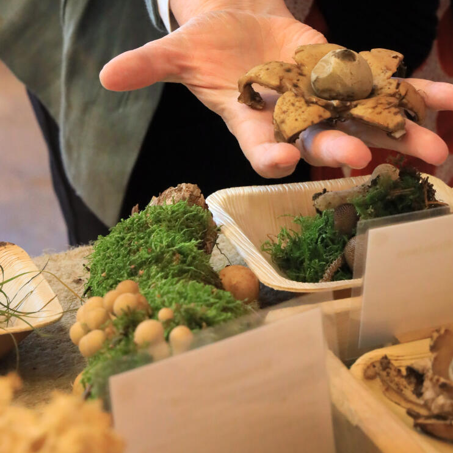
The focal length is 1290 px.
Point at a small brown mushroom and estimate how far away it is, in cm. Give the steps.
Location: (335, 91)
Edges: (239, 86), (422, 96)
Size in pixels = sqrt((422 - 239)^2 + (96 - 86)^2) = 183 px
True size ≈ 12.0 cm
Depth = focal length * true size / size in pixels = 1290 * 12.0 / 183 = 84.6 cm
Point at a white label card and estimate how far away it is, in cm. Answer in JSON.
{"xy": [228, 416], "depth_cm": 65.4}
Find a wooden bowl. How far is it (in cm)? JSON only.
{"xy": [279, 212], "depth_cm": 98.8}
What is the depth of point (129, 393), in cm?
62.9
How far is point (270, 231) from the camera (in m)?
0.981
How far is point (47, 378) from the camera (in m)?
0.817
